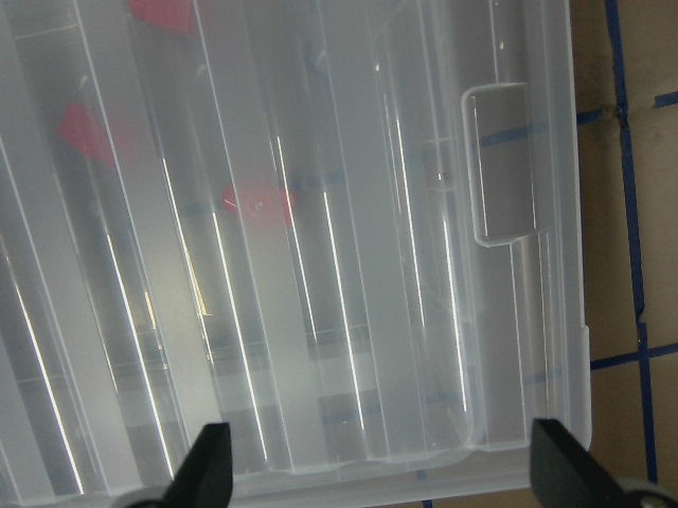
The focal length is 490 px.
hand lateral shift for the red block located at (x=171, y=15) - left: 10.1cm
the red block located at (x=171, y=15) axial distance ahead of gripper - 11.2cm
gripper line to the red block located at (x=171, y=15), vertical (wrist cam) - up: 17.4cm
